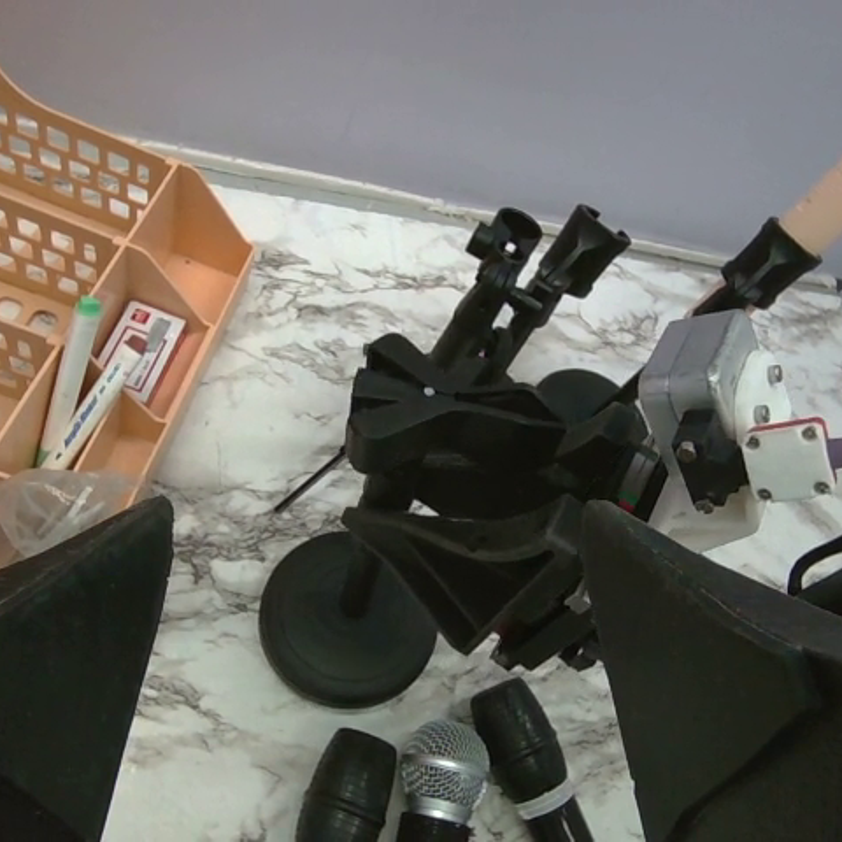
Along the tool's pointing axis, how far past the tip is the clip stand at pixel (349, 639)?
about 87mm
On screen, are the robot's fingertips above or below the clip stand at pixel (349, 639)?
above
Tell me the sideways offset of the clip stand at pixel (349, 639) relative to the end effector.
28mm to the left
